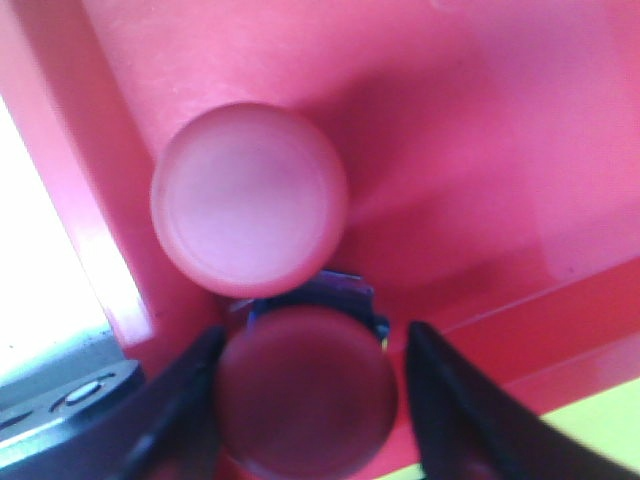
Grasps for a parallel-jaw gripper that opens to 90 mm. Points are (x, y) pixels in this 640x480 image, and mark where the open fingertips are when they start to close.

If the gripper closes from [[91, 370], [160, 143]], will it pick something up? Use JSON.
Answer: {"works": false, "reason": "finger_hits_object"}

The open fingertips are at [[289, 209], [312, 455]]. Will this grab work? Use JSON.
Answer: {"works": false, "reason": "finger_hits_object"}

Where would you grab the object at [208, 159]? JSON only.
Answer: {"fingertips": [[198, 82], [324, 298]]}

